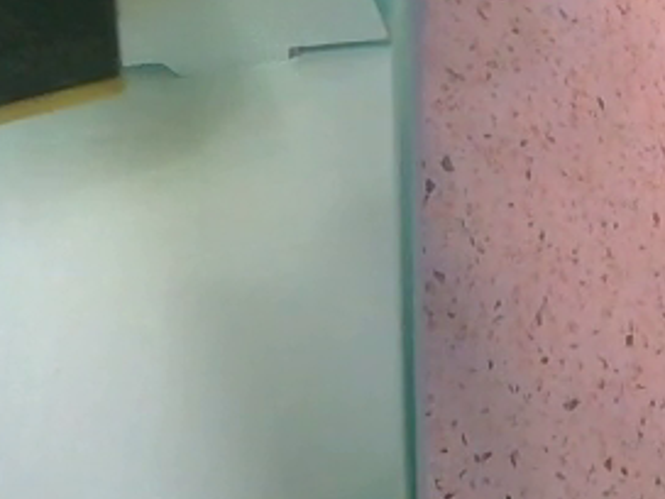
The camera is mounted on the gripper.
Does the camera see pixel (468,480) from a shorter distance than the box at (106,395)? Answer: no
